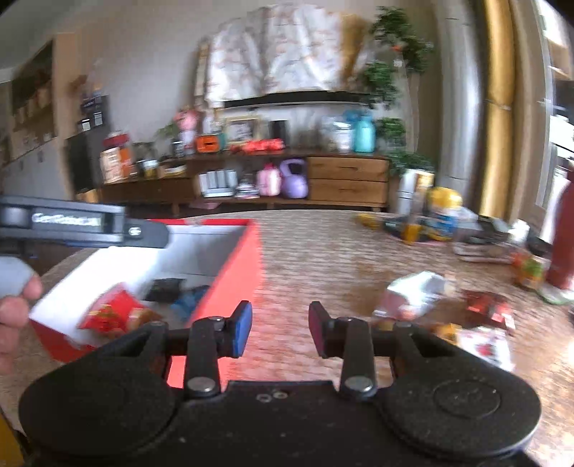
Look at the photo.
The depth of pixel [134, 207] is 2.28 m.
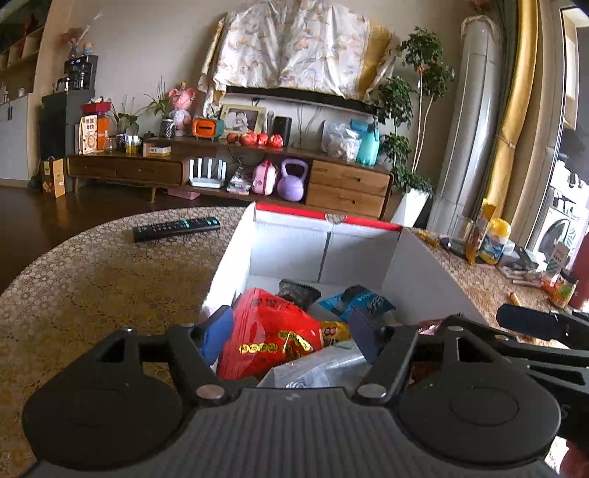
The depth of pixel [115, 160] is 1.64 m.
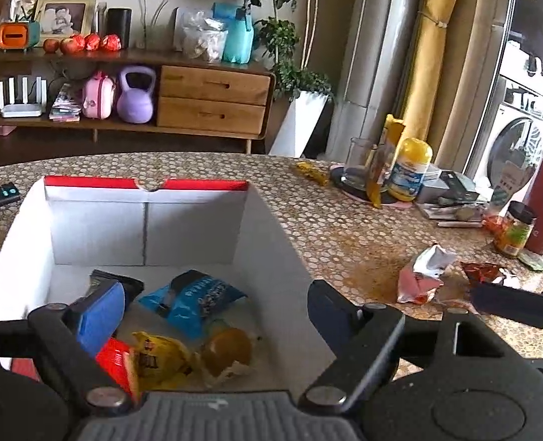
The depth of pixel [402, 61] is 1.62 m.
